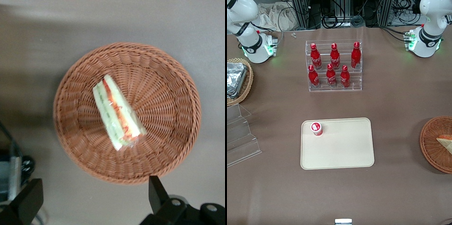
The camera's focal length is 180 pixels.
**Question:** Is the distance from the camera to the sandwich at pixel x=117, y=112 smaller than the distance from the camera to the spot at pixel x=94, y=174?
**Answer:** Yes

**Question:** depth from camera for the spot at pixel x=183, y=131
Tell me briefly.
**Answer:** 0.373 meters.

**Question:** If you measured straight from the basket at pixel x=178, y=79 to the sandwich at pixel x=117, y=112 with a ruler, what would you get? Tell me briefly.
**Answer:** Estimated: 0.136 meters.

